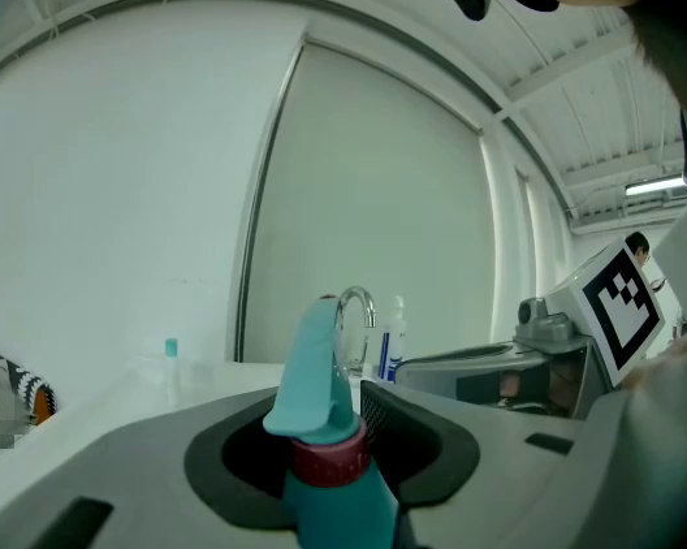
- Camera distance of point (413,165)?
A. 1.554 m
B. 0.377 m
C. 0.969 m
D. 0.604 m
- C
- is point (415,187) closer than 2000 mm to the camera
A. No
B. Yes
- B
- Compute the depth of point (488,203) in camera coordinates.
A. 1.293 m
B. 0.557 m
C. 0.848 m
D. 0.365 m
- A
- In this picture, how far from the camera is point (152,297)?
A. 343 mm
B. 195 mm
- A
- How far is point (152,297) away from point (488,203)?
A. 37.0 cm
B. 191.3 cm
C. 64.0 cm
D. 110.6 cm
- B
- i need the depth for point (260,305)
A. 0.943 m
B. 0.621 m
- B
